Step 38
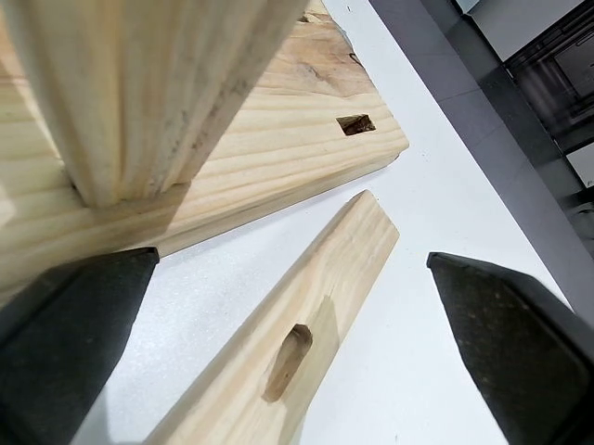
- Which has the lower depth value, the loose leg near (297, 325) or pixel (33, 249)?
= pixel (33, 249)
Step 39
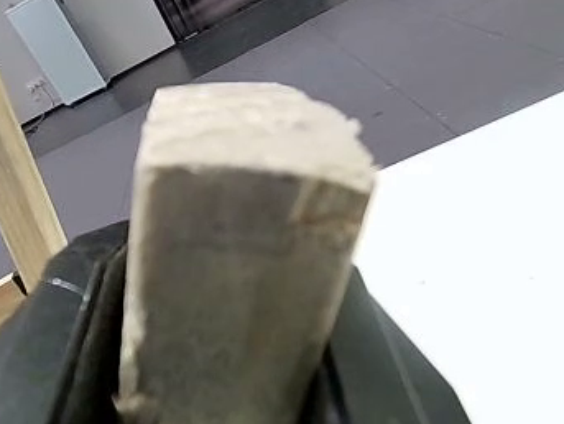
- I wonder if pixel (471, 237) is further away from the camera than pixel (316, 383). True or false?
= true
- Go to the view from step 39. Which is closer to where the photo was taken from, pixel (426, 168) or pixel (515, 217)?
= pixel (515, 217)
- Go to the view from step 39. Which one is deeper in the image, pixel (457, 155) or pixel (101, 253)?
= pixel (457, 155)
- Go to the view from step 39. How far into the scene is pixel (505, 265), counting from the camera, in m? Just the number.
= 0.298
